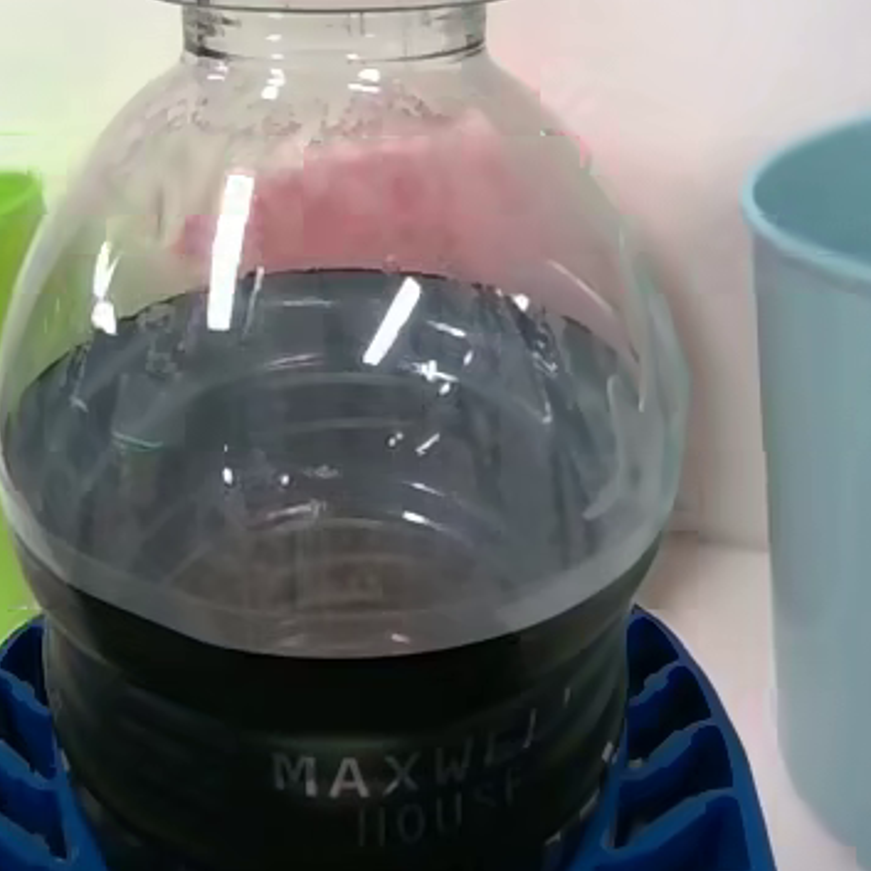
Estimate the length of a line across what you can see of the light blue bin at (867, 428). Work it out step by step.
Actual span ≈ 24.6 cm
Opposite edges: (840, 129), (840, 837)
Span in pixels = 837 - 129 = 708 px
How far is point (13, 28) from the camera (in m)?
0.546
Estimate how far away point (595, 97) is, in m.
0.413
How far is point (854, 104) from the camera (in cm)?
36.9
